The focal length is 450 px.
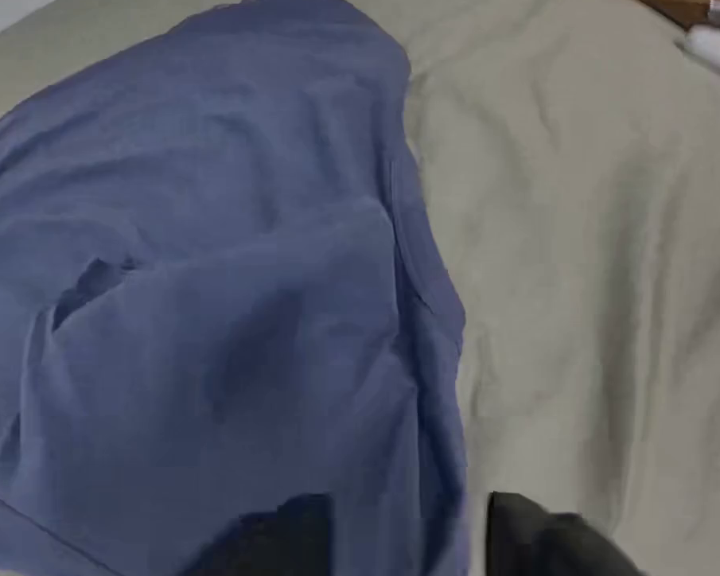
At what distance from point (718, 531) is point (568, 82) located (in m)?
0.311

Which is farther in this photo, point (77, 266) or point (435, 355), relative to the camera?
point (77, 266)

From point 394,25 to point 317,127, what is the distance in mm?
180

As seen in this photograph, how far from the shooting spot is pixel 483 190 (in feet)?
0.784

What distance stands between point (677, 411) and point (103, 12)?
0.845 metres

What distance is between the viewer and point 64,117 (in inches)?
13.37

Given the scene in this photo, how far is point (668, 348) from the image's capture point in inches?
6.74

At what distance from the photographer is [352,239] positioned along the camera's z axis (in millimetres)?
214

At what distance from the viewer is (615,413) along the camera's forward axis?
0.522 feet

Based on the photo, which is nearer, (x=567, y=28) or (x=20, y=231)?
(x=20, y=231)

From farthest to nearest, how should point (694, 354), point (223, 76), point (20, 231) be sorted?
point (223, 76) → point (20, 231) → point (694, 354)

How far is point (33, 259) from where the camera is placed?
0.245 m

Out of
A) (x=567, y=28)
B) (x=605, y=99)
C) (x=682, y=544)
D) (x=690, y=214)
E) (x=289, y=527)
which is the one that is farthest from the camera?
(x=567, y=28)

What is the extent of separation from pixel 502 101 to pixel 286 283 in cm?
19.7

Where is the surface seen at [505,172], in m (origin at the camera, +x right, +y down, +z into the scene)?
(0.083, -0.068, 0.246)

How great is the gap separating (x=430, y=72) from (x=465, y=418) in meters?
0.258

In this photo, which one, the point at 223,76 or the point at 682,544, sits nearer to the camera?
the point at 682,544

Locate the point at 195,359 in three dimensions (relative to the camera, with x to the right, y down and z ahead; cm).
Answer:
(-7.7, 3.2, 19.9)

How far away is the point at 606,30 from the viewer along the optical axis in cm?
35.4

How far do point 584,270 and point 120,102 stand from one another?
369 mm

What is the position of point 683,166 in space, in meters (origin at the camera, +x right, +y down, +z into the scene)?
(0.211, -0.084, 0.241)

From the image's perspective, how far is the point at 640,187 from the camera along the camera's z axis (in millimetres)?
231

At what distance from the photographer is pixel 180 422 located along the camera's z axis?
186 mm
